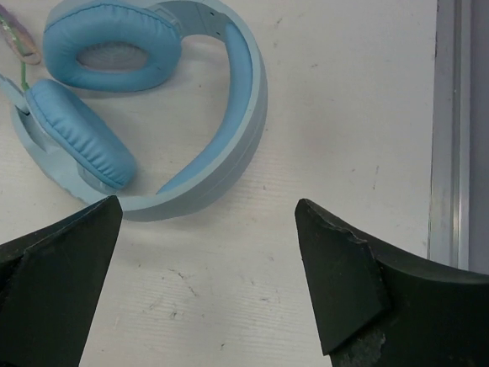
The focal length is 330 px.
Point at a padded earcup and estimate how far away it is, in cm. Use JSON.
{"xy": [65, 118], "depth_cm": 23.4}
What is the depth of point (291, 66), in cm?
33.4
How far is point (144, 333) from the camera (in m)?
0.29
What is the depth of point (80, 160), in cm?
23.4
